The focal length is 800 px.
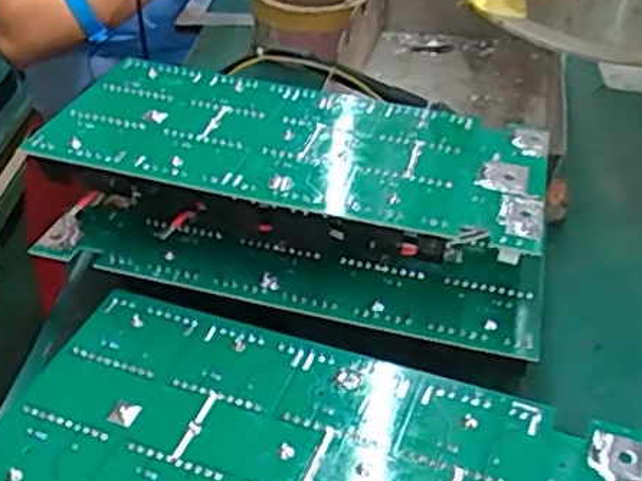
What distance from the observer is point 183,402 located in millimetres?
393

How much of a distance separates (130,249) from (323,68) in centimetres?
20.7

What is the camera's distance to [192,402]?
39.2cm

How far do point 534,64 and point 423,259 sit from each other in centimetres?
32.3

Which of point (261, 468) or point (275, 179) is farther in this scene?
point (275, 179)

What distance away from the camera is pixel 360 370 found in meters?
0.40

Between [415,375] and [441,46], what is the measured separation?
43.5cm

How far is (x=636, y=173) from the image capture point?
63.1 cm

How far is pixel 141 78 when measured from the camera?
529 mm

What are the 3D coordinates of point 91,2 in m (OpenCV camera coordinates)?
(-0.255, -0.264, 0.879)

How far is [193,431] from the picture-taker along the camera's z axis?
37.5 centimetres

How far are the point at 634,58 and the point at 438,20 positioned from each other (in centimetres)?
29.7

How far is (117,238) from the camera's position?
18.77 inches

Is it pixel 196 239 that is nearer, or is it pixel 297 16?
pixel 196 239

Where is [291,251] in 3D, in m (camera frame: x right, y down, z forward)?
(-0.017, 0.006, 0.469)

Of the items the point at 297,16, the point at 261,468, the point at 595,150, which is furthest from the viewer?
the point at 297,16

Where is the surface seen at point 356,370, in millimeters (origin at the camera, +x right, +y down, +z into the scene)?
(18, 65, 402)

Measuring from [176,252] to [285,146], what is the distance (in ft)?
0.29

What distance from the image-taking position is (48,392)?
39.6 cm

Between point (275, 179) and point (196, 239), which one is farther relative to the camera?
point (196, 239)

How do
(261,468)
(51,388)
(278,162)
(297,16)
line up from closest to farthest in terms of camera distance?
(261,468) → (51,388) → (278,162) → (297,16)

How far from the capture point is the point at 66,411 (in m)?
0.39

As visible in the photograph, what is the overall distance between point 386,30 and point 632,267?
1.184 feet
